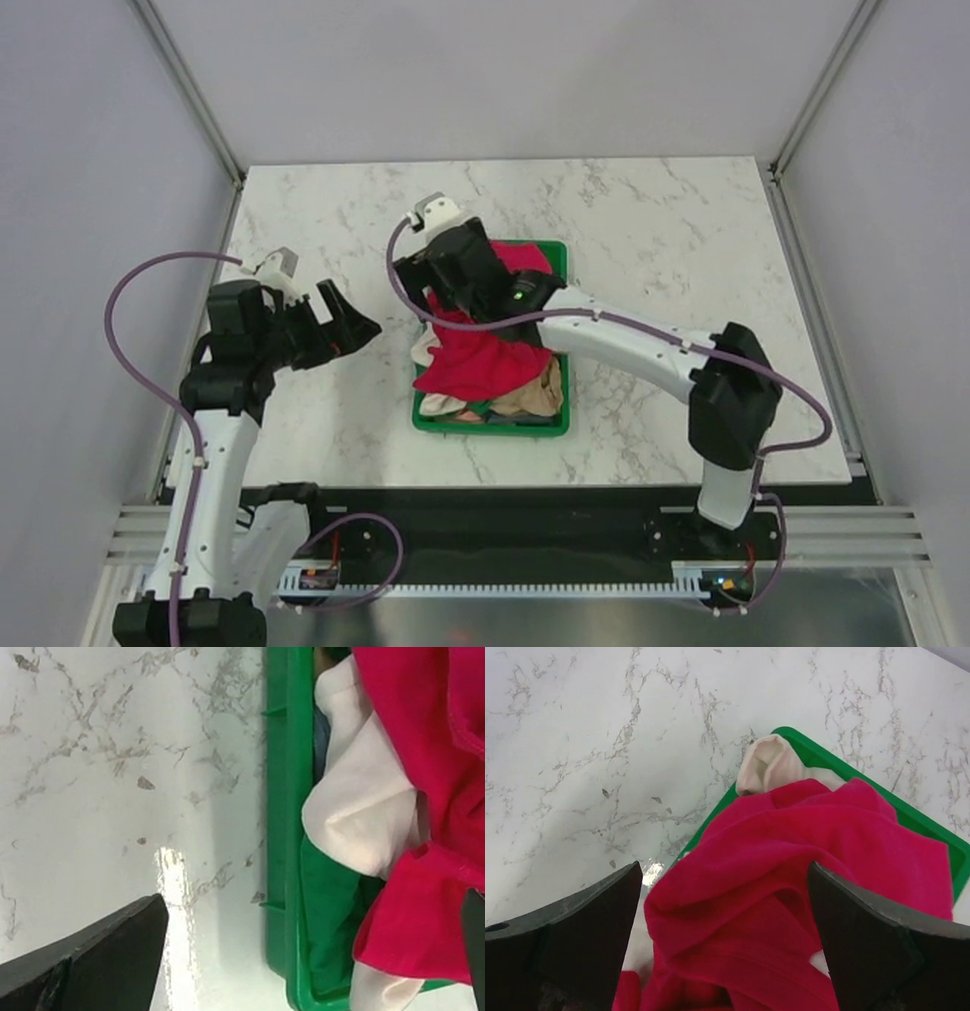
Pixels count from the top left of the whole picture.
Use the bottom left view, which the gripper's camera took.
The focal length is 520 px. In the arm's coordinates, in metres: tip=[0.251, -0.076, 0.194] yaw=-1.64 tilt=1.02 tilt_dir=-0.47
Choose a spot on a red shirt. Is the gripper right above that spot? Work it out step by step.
Red shirt: at (481, 719)
Spot straight below the gripper: (145, 878)
Gap right in the picture ~ 0.098 m
Gap up in the picture ~ 0.071 m
Picture right, in the arm's axes = (cos(yaw), sin(yaw)) = (cos(-1.64), sin(-1.64)) = (-0.069, -0.998)
Picture up, in the arm's axes = (-sin(yaw), cos(yaw)) = (0.998, -0.069)
Move = gap right * picture right + gap up * picture up = 0.098 * (-0.069, -0.998) + 0.071 * (0.998, -0.069) = (0.064, -0.103) m
Goal = tip + move = (0.251, -0.076) + (0.064, -0.103) = (0.315, -0.179) m
Length of the move = sqrt(0.064**2 + (-0.103)**2) = 0.121 m
Lined up (within 0.02 m)? 0.121 >= 0.02, so no
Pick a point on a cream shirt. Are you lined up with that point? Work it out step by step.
Cream shirt: at (362, 805)
Spot straight below the gripper: (145, 878)
Gap right in the picture ~ 0.079 m
Gap up in the picture ~ 0.038 m
Picture right, in the arm's axes = (cos(yaw), sin(yaw)) = (cos(-1.64), sin(-1.64)) = (-0.069, -0.998)
Picture up, in the arm's axes = (-sin(yaw), cos(yaw)) = (0.998, -0.069)
Move = gap right * picture right + gap up * picture up = 0.079 * (-0.069, -0.998) + 0.038 * (0.998, -0.069) = (0.032, -0.081) m
Goal = tip + move = (0.251, -0.076) + (0.032, -0.081) = (0.283, -0.157) m
Length of the move = sqrt(0.032**2 + (-0.081)**2) = 0.087 m
Lined up (within 0.02 m)? 0.087 >= 0.02, so no
